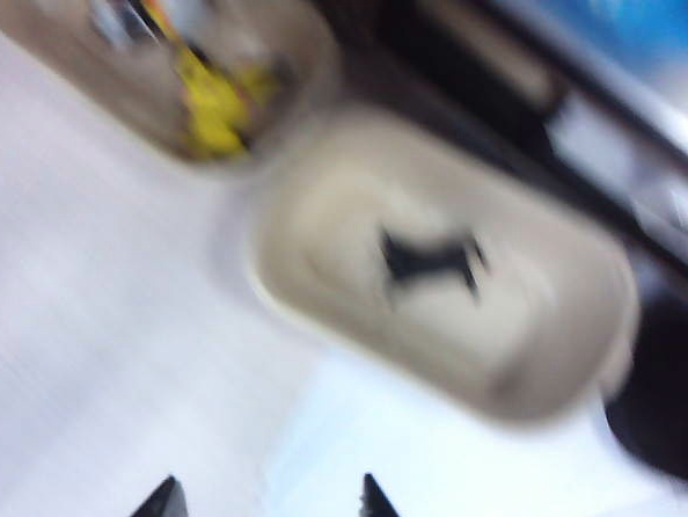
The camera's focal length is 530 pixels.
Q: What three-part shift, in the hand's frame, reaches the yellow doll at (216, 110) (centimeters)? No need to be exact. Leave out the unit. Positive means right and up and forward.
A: (-5, +1, +22)
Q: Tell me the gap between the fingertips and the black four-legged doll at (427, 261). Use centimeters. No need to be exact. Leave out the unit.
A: 21
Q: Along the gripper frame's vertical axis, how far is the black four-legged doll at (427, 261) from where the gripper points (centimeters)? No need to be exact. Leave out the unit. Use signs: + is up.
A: -6
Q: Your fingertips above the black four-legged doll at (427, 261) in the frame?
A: no
